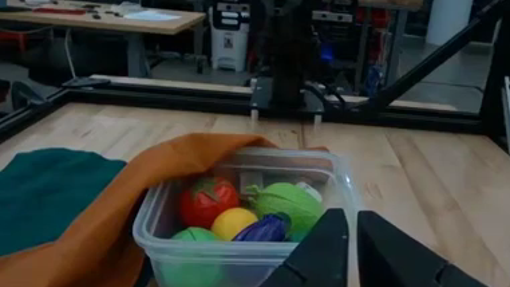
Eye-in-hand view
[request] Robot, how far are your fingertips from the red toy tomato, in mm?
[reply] 292 mm
